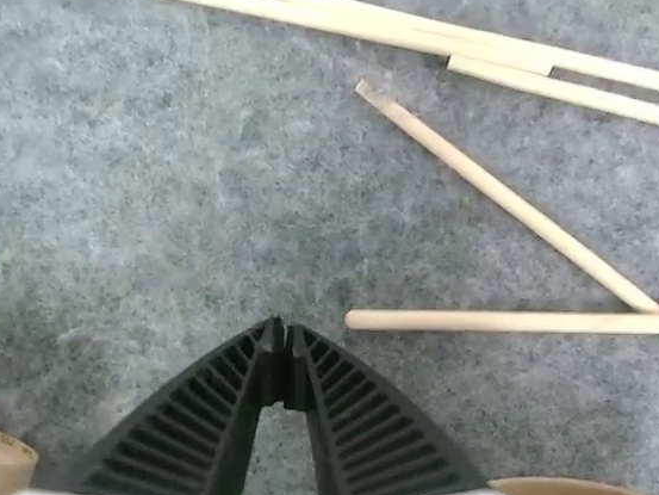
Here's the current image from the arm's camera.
the surface at x=572, y=172 depth estimate - 17.6 centimetres
the surface at x=67, y=317–the surface at x=460, y=127 distance - 13.5 centimetres
the surface at x=37, y=351 ↔ the surface at x=274, y=389 distance - 7.8 centimetres
the surface at x=343, y=422 depth - 9.8 centimetres
the surface at x=37, y=351 observed depth - 15.5 centimetres
